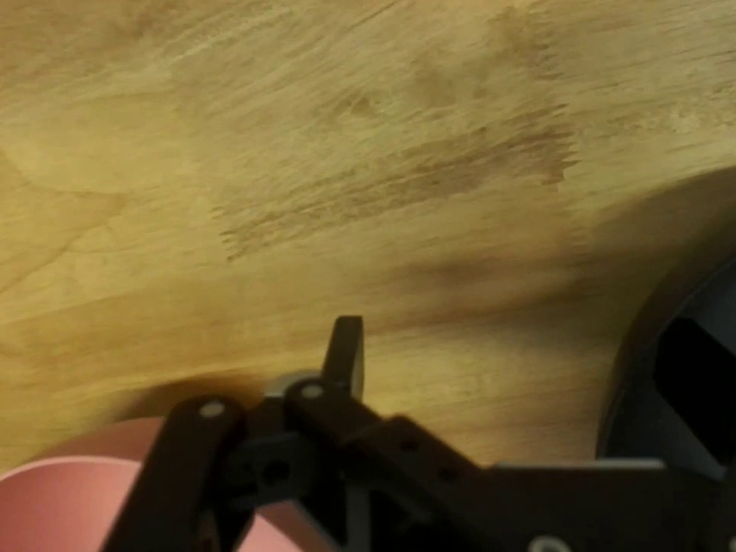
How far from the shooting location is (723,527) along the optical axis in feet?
0.23

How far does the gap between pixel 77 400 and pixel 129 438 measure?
0.08m

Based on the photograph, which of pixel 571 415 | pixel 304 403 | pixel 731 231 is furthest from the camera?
pixel 571 415

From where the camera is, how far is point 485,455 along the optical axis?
0.760 ft

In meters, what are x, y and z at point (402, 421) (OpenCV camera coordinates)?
(0.006, 0.025, 0.098)

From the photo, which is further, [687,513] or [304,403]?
[304,403]

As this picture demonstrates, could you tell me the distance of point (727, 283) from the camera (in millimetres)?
183

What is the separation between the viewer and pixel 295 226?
21.8 cm

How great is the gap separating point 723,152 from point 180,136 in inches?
7.49

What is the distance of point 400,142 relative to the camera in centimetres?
19.9

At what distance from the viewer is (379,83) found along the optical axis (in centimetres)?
19.4

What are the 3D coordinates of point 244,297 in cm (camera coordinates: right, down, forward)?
(-5.0, 0.9, 23.3)

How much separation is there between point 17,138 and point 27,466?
0.415 feet

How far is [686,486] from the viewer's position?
0.09 metres

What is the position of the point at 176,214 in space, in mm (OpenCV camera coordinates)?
(-75, -24, 228)

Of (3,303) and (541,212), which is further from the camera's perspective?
(3,303)

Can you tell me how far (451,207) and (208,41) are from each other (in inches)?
4.10

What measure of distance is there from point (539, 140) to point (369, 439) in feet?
0.44

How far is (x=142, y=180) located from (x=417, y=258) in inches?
4.40

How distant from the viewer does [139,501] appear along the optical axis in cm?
8.7

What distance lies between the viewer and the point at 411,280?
8.44 inches

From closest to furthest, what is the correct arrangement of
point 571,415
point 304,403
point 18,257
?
1. point 304,403
2. point 571,415
3. point 18,257

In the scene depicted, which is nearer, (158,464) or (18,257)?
(158,464)
